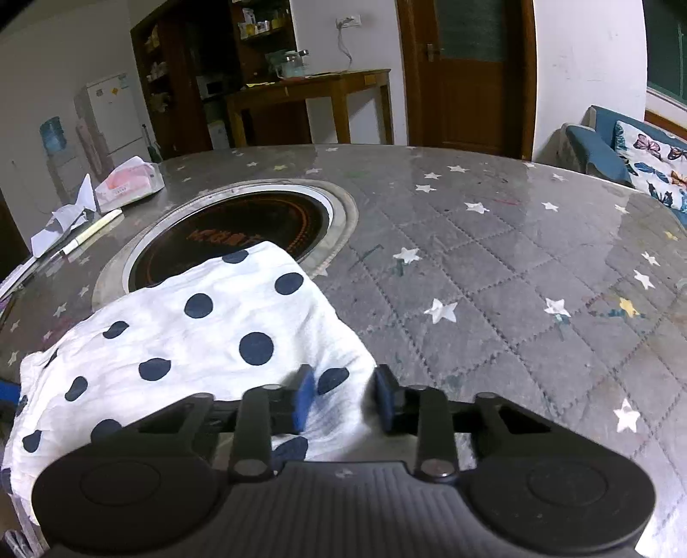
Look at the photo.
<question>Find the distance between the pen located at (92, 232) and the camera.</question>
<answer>It's roughly 16.6 inches from the lens.</answer>
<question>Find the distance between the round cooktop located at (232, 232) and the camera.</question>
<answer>It's roughly 13.5 inches from the lens.</answer>
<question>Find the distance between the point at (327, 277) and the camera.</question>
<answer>It's roughly 9.9 inches from the lens.</answer>
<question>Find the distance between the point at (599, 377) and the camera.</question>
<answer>It's roughly 5.7 inches from the lens.</answer>
